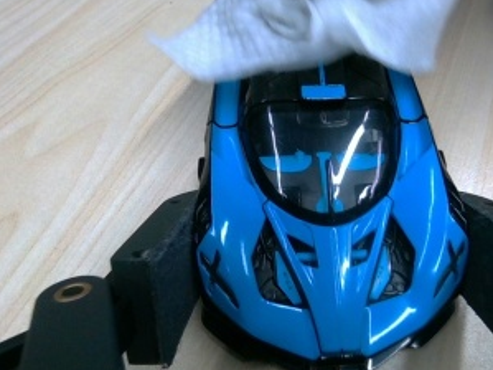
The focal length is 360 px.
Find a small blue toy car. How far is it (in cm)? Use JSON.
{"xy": [330, 237], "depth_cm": 7.4}
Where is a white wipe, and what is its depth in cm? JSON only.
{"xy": [259, 32], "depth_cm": 8.1}
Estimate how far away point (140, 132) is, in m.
0.127
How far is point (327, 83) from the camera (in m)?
0.086
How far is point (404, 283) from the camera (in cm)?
7.3
